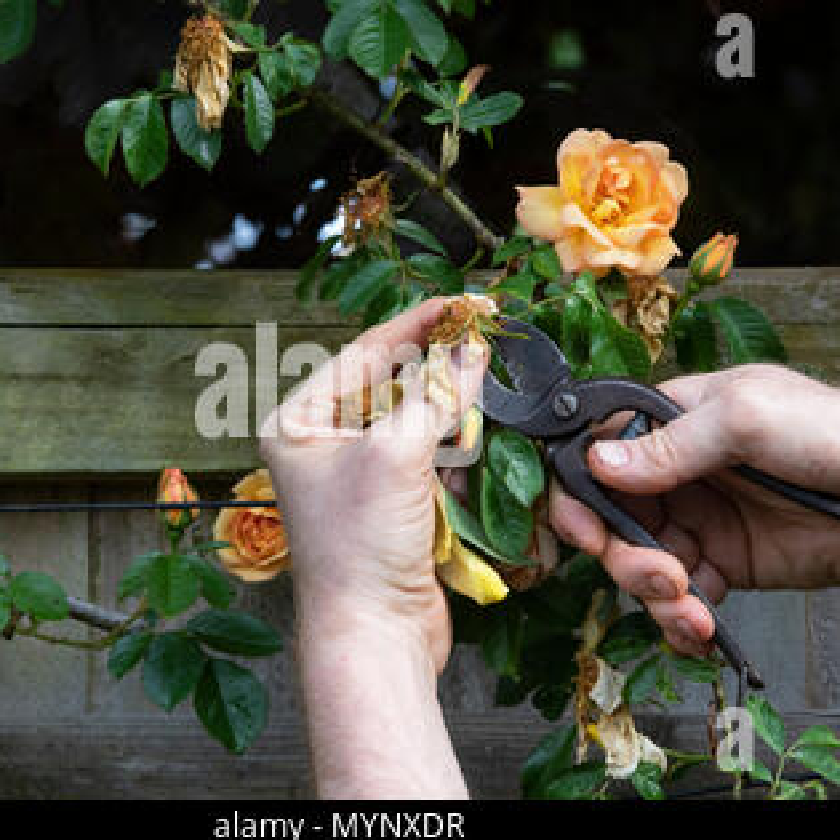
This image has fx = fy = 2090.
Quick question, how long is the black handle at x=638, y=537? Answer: 14.4 cm.
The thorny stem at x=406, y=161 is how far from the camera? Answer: 106.9 cm.
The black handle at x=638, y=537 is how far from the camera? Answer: 93.3 cm.
